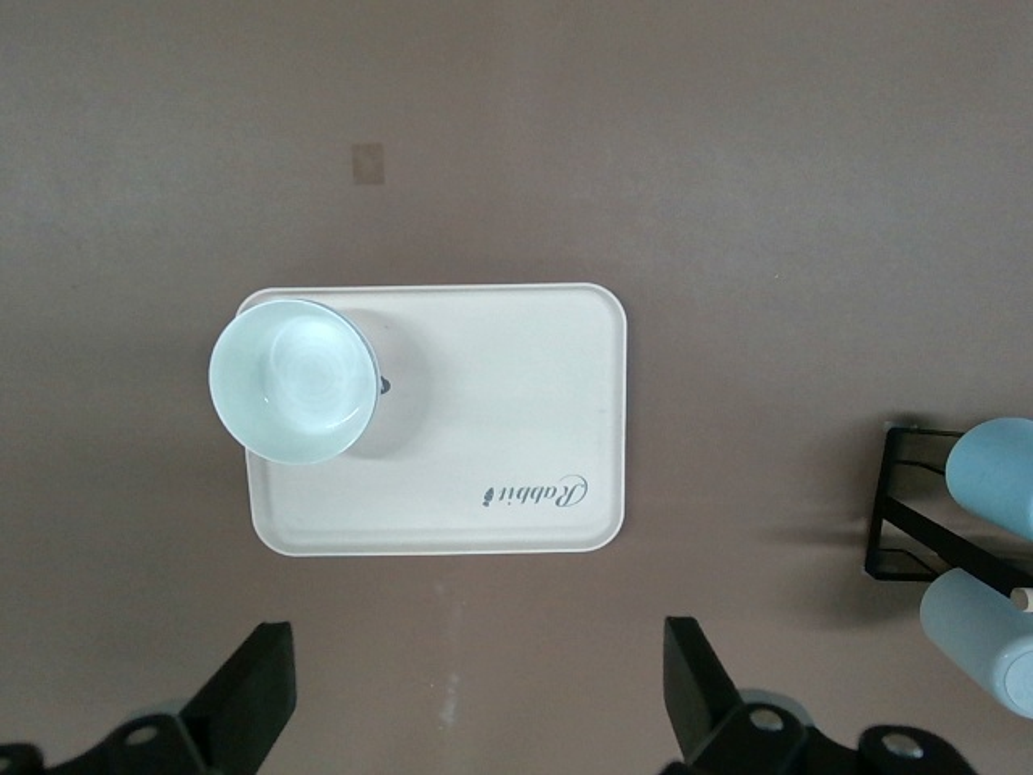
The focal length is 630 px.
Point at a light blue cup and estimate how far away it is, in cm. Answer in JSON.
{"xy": [292, 370], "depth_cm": 47.8}
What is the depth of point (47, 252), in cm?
48.2
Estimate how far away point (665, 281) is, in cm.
49.1
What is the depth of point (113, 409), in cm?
50.5
